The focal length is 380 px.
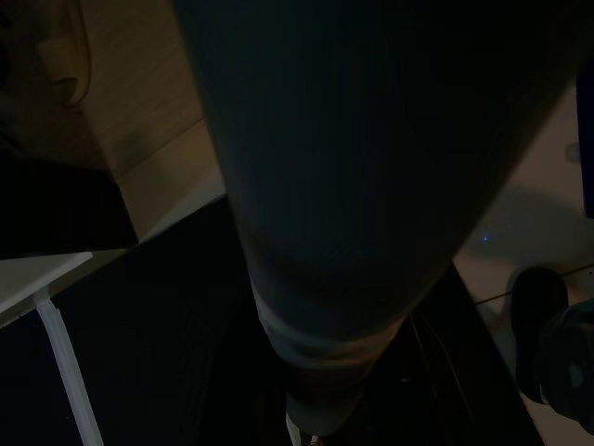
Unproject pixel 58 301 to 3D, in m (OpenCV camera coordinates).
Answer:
(-0.587, 0.186, 0.913)

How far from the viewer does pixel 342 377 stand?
6.7 cm

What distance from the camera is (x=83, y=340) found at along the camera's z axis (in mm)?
883

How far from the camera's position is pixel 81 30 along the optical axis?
869 millimetres

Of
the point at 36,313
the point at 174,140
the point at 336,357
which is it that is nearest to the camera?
the point at 336,357

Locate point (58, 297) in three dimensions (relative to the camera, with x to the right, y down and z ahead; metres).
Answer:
(-0.585, 0.177, 0.913)

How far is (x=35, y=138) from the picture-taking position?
94.8 cm

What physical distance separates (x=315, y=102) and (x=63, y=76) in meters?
1.027

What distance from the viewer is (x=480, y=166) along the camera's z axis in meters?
0.043

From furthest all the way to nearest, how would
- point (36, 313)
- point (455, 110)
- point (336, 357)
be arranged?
point (36, 313) → point (336, 357) → point (455, 110)

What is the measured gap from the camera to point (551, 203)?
54.4 cm

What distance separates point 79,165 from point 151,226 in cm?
26.4

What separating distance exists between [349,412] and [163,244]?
2.559 ft

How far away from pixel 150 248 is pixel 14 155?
0.466 metres

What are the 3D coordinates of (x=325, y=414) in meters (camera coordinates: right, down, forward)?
(0.006, 0.041, 0.082)

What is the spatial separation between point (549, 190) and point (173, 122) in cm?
70.8

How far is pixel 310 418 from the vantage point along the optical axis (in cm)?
8.3

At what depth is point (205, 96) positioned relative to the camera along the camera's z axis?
0.150ft

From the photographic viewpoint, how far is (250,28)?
0.120ft

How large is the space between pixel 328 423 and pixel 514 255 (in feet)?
1.910

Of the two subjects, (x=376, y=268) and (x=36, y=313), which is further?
(x=36, y=313)

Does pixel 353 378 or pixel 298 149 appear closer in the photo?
pixel 298 149

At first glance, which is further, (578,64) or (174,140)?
(174,140)
